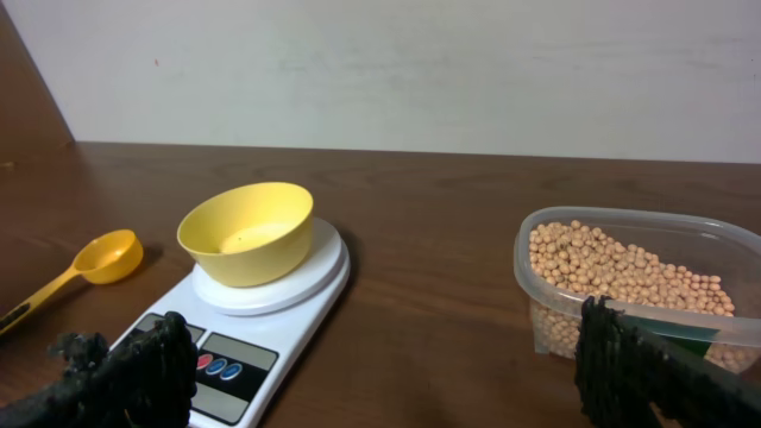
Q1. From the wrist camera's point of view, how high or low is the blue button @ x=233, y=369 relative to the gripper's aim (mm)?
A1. down by 146

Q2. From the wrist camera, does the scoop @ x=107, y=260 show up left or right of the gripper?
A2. left

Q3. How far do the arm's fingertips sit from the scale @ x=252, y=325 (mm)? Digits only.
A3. 241

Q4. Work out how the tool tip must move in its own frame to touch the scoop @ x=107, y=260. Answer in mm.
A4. left by 299, then down by 153, then forward by 287

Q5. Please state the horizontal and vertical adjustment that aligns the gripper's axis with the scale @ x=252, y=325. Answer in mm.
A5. left by 101, then down by 139

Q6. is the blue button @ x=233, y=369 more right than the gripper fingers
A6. No.

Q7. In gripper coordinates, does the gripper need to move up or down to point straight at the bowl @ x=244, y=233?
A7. down

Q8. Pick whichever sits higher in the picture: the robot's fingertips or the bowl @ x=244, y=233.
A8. The bowl @ x=244, y=233.

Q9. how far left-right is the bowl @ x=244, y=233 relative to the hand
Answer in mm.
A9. left by 133

